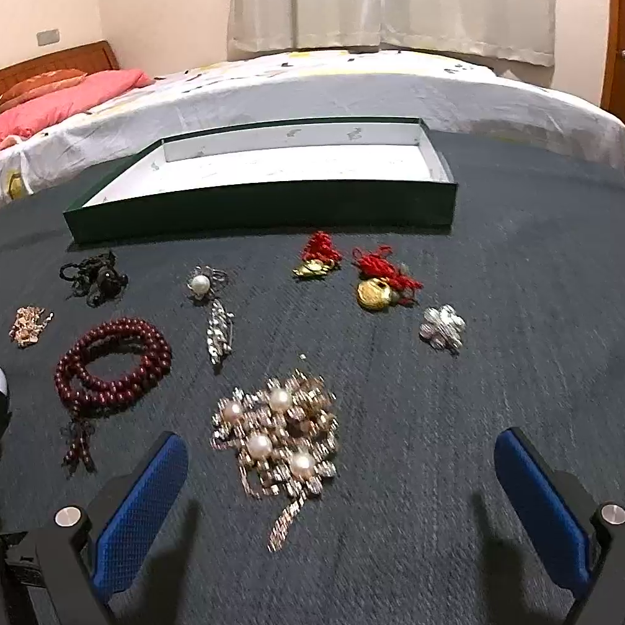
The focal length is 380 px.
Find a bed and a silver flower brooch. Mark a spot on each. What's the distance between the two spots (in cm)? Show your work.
Bed: pixel (274, 88), depth ≈ 54.1 cm
Silver flower brooch: pixel (442, 327), depth ≈ 17.6 cm
Gap across the image ≈ 43.5 cm
Depth gap = 54.1 − 17.6 = 36.5 cm
Distance = √(gap across the image² + depth gap²) = √(43.5² + 36.5²) = 56.8 cm
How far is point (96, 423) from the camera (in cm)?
15.0
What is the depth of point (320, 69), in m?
0.62
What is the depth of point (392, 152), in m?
0.39
